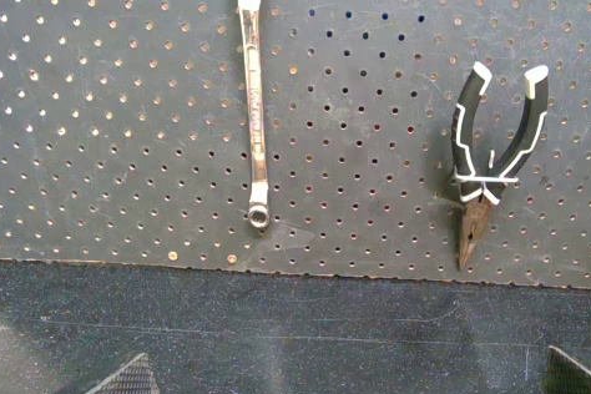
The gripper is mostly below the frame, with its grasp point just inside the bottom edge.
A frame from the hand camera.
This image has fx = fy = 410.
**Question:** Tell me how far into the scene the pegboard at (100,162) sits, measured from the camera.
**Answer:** 32.6 cm

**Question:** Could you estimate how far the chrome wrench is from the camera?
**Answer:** 33.6 cm

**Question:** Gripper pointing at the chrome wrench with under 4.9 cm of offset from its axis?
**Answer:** nope

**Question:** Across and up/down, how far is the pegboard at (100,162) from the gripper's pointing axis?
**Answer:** 21.0 cm left, 2.6 cm down

